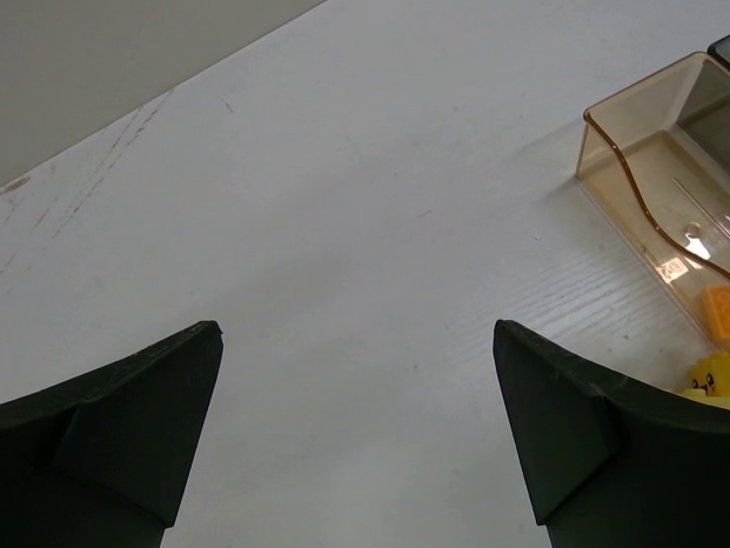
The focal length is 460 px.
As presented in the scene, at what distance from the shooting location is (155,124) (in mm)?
456

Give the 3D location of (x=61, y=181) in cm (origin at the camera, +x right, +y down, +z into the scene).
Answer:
(-30.3, -9.2, 46.0)

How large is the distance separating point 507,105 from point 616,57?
0.301ft

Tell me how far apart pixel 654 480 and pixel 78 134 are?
551 millimetres

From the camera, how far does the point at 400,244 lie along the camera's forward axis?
0.341 m

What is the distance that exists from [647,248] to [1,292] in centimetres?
53.6

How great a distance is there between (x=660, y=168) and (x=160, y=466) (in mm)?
346

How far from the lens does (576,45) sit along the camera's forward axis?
0.369m

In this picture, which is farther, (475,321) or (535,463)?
(475,321)

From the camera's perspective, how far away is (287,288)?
0.350 meters

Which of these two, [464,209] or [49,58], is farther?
[49,58]

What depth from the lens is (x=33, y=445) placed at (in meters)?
0.070

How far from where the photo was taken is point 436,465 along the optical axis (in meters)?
0.277

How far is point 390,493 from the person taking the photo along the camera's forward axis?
0.278 metres

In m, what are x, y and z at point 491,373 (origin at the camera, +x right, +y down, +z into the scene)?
(0.081, 0.063, 0.290)

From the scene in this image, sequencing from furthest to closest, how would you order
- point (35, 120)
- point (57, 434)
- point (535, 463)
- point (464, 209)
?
1. point (35, 120)
2. point (464, 209)
3. point (535, 463)
4. point (57, 434)

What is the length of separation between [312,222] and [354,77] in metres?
0.148

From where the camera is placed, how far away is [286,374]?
1.063ft

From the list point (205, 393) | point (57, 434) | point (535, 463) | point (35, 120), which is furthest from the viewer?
point (35, 120)

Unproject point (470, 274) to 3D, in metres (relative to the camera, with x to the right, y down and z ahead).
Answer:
(0.073, 0.000, 0.318)

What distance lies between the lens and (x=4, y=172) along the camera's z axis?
0.468m

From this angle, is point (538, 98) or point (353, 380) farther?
point (538, 98)

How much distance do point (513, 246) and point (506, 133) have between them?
0.096 metres
